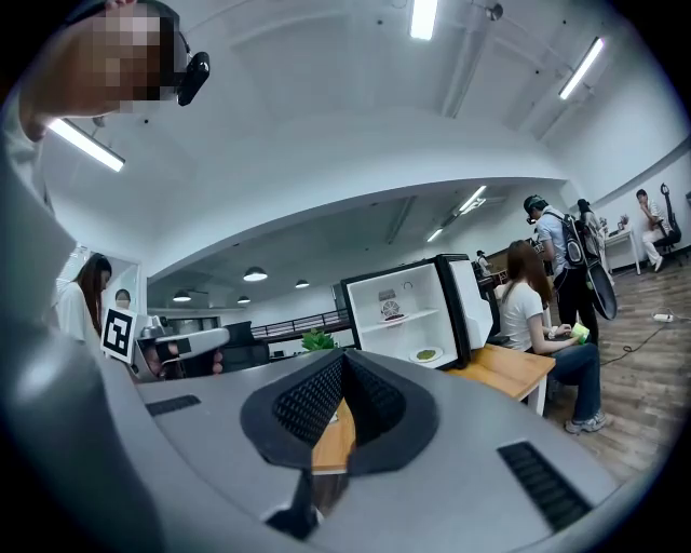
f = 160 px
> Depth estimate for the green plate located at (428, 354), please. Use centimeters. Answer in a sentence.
The camera sees the green plate located at (428, 354) at a depth of 65.4 cm.
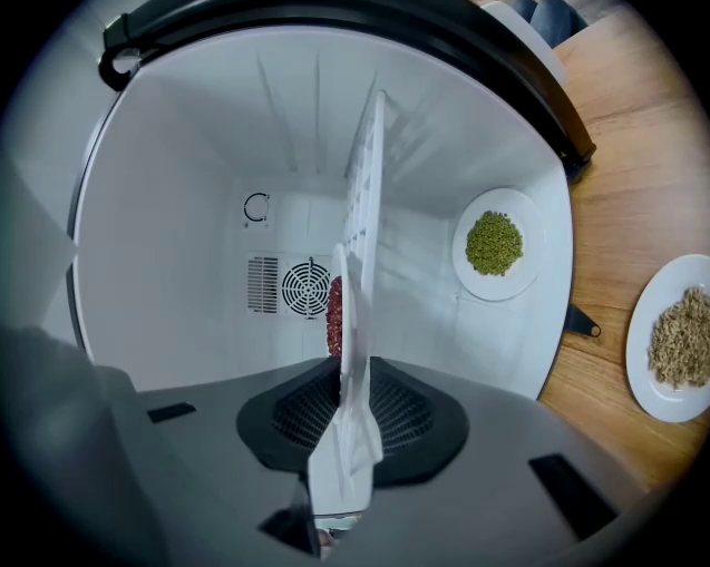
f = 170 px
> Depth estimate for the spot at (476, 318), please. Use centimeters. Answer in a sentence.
The camera sees the spot at (476, 318) at a depth of 22.9 cm.
